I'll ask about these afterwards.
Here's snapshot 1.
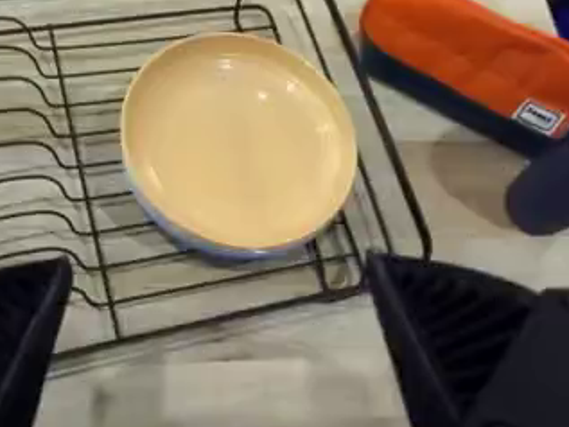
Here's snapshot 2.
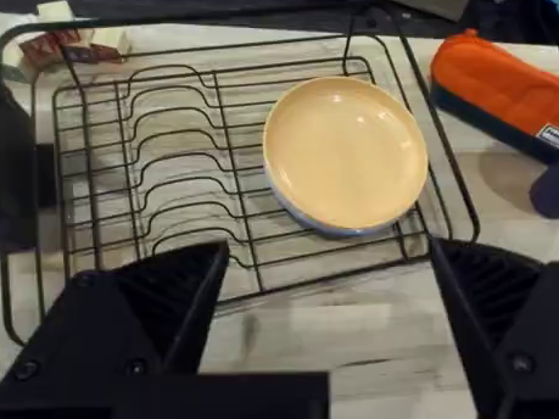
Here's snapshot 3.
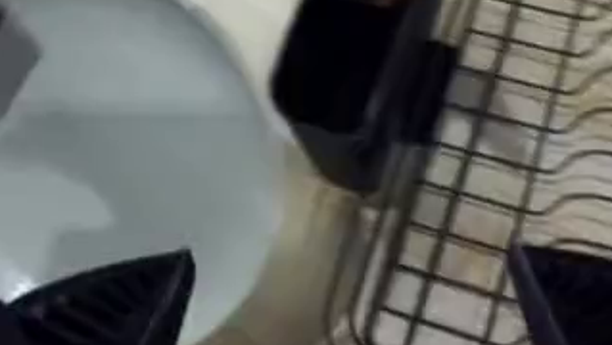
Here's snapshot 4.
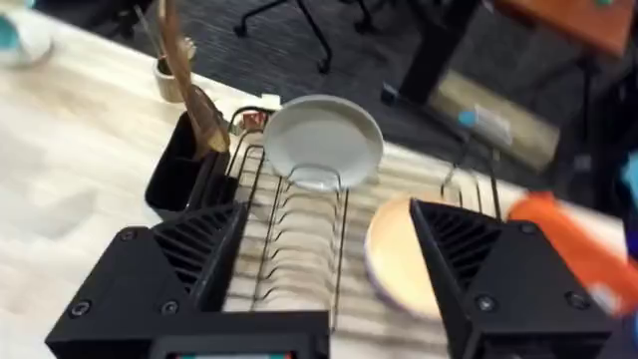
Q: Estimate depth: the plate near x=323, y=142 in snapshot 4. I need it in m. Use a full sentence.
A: From where the picture was taken, the plate near x=323, y=142 in snapshot 4 is about 0.545 metres away.
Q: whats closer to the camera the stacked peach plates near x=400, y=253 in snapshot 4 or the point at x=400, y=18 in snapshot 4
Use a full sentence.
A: Of the stacked peach plates near x=400, y=253 in snapshot 4 and the point at x=400, y=18 in snapshot 4, the shallower in depth is the stacked peach plates near x=400, y=253 in snapshot 4.
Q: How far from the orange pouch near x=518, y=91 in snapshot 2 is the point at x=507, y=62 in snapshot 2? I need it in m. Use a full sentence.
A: The segment joining the point at x=507, y=62 in snapshot 2 and the orange pouch near x=518, y=91 in snapshot 2 has a length of 0.039 metres.
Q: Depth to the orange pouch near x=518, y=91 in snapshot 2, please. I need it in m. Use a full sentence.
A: The distance between the lens and the orange pouch near x=518, y=91 in snapshot 2 is 0.491 metres.
